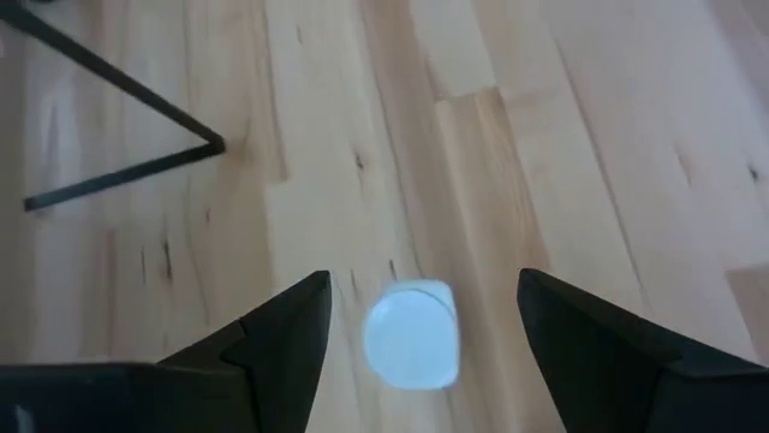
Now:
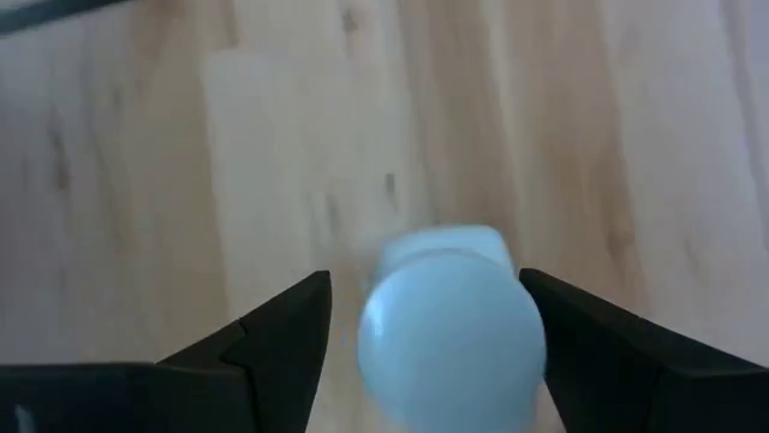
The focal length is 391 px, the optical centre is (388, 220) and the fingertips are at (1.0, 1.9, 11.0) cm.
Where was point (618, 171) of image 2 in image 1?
[540, 250]
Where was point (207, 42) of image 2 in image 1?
[266, 178]
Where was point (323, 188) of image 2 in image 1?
[347, 265]
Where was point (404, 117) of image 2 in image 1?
[397, 220]
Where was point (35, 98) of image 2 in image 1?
[151, 220]
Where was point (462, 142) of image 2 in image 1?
[436, 234]
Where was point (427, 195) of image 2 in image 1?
[415, 269]
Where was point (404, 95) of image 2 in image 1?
[396, 207]
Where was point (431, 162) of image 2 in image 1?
[417, 248]
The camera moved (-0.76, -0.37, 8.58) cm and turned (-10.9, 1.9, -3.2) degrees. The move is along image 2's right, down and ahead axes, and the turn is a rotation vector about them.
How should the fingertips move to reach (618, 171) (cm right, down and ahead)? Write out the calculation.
In image 1: (540, 250)
Lens distortion: small
Corrected for the turn = (540, 250) rotated by (10.9, -1.9, 3.2) degrees = (526, 184)
Parallax in x = 526 - 618 = -92 px
Pixels from centre = 526 - 388 = 138 px
Depth = (focal length * move right - pixels from centre * move ahead) / parallax = (391 * (-0.76) - 138 * 8.58) / (-92) = (-297.16 - 1184.04) / (-92) = -1481.2 / (-92) = 16.1 cm
Right of the camera = (x - centre x) * depth / focal length = (618 - 388) * 16.1 / 391 = 9.5 cm
Down from the camera = (y - centre y) * depth / focal length = (171 - 220) * 16.1 / 391 = -2.0 cm
Offset = (right, down, depth) - fingertips = (9.5, -2.0, 16.1) - (1.0, 1.9, 11.0) = (8.5, -3.9, 5.1) cm
Is that point where the fingertips would close? no
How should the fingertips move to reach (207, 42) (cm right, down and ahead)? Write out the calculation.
In image 1: (266, 178)
Lens distortion: small
Corrected for the turn = (266, 178) rotated by (10.9, -1.9, 3.2) degrees = (251, 92)
Parallax in y = 92 - 42 = 50 px
Pixels from centre = 92 - 220 = -128 px
Depth = (focal length * move down - pixels from centre * move ahead) / parallax = (391 * (-0.37) - (-128) * 8.58) / 50 = (-144.67 - (-1098.24)) / 50 = 953.57 / 50 = 19.1 cm
Right of the camera ≈ -9.0 cm
Down from the camera ≈ -8.8 cm
Offset = (right, down, depth) - fingertips = (-9.0, -8.8, 19.1) - (1.0, 1.9, 11.0) = (-10.0, -10.7, 8.1) cm
Is that point where the fingertips would close? no
